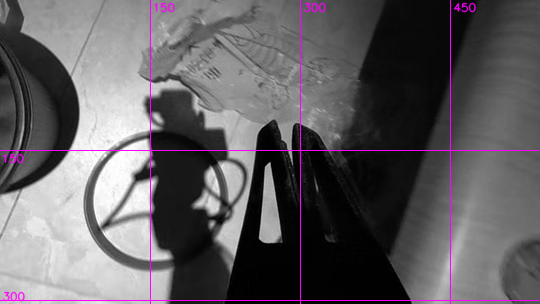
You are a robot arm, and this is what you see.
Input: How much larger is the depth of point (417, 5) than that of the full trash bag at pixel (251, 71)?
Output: From the camera, point (417, 5) is more distant than the full trash bag at pixel (251, 71) by 0.292 metres.
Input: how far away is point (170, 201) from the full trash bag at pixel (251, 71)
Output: The actual distance between the full trash bag at pixel (251, 71) and point (170, 201) is close to 0.299 metres.
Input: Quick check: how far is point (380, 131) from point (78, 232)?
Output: The real-world distance between point (380, 131) and point (78, 232) is approximately 0.675 metres.
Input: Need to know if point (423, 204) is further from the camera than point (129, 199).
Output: No
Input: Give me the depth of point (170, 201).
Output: Point (170, 201) sits 0.688 metres from the camera.
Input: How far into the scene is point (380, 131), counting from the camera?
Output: From the lens, point (380, 131) is about 0.828 metres away.
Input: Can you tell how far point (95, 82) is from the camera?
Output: Point (95, 82) sits 0.639 metres from the camera.
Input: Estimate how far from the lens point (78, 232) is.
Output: The depth of point (78, 232) is 0.629 metres.
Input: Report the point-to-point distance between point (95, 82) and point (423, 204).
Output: The distance of point (95, 82) from point (423, 204) is about 0.588 metres.
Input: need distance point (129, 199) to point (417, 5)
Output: Point (417, 5) lies at a distance from point (129, 199) of about 0.850 metres.
